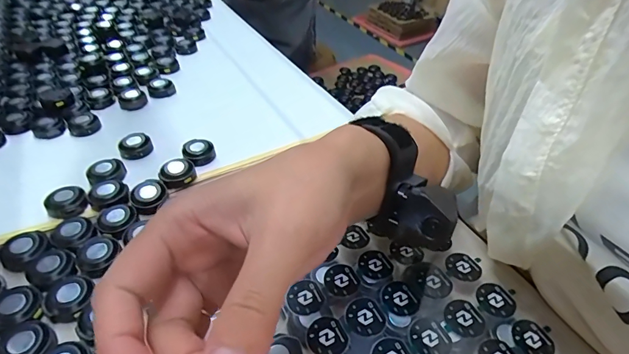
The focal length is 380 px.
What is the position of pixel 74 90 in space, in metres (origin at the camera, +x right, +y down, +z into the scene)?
(-0.268, -0.096, 0.425)

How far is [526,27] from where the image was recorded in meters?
0.198

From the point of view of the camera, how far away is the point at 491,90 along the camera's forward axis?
235 millimetres

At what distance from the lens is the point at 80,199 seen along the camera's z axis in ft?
1.008

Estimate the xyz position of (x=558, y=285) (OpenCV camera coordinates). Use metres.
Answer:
(0.158, 0.070, 0.246)

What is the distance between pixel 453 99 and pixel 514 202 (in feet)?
0.384

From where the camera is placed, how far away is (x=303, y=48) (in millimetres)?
1037

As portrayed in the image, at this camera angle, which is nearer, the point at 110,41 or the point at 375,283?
the point at 375,283

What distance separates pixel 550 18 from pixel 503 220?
11.0 centimetres

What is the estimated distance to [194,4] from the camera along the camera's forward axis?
64.1cm

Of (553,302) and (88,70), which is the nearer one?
(553,302)

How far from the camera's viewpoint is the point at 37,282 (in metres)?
0.253

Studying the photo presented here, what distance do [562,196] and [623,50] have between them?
0.229 ft

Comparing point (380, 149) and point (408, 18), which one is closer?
point (380, 149)

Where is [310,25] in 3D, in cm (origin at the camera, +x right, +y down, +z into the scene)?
(-1.0, -40.1, 100.6)

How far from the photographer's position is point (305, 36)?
3.329 ft

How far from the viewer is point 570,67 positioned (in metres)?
0.180

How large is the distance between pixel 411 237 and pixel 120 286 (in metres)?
0.144

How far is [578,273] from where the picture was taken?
0.235m

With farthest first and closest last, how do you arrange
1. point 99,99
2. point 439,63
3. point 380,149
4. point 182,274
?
point 99,99 → point 439,63 → point 380,149 → point 182,274

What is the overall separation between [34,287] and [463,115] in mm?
335

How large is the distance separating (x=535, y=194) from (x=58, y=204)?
33.1cm

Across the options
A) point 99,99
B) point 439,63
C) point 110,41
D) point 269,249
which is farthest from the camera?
point 110,41
